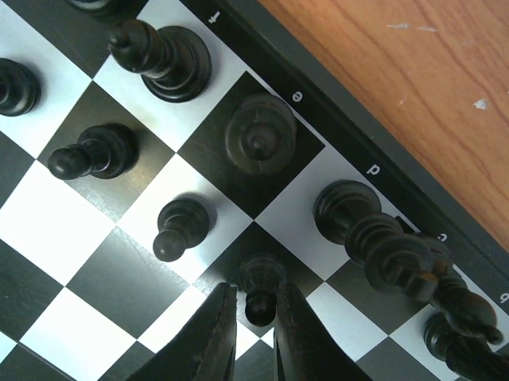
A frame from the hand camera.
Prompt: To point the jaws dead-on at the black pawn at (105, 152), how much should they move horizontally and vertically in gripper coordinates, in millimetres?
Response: 42 mm left / 44 mm up

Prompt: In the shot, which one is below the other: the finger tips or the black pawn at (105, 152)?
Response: the finger tips

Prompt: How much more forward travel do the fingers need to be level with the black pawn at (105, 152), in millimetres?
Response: 9 mm

